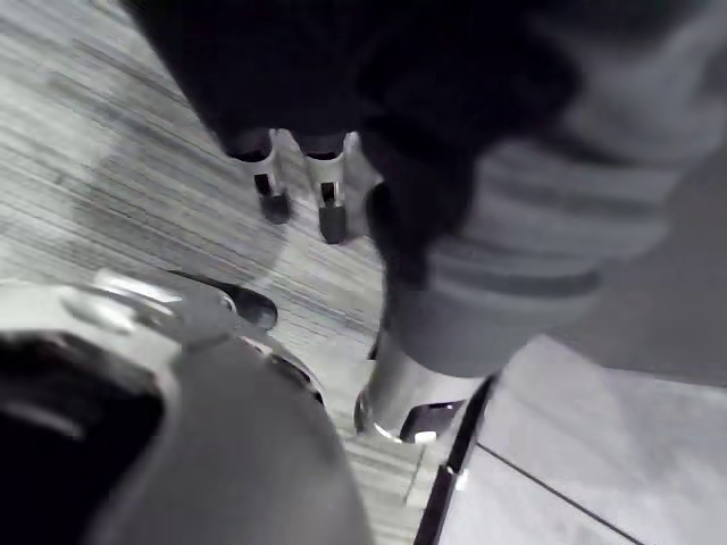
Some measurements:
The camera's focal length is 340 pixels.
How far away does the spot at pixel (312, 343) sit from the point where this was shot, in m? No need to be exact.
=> Relative to the camera, the spot at pixel (312, 343) sits at a depth of 0.62 m.
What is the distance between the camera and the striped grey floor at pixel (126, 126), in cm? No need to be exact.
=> In this image, the depth of the striped grey floor at pixel (126, 126) is roughly 50 cm.
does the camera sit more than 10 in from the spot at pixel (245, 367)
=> no
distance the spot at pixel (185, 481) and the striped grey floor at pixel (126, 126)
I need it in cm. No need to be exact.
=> The distance from the spot at pixel (185, 481) to the striped grey floor at pixel (126, 126) is 59 cm.
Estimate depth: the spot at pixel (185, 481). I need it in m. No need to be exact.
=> The depth of the spot at pixel (185, 481) is 0.10 m.
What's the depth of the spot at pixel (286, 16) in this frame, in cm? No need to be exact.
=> In camera coordinates, the spot at pixel (286, 16) has a depth of 7 cm.
